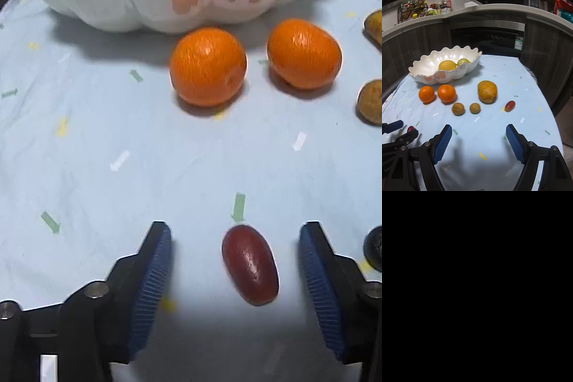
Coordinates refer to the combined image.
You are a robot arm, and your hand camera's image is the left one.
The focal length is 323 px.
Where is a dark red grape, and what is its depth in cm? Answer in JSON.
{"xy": [249, 270], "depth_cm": 11.4}
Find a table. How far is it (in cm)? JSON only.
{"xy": [82, 157], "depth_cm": 16.2}
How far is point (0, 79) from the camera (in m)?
0.20
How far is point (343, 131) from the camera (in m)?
0.17
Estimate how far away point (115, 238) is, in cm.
13.4
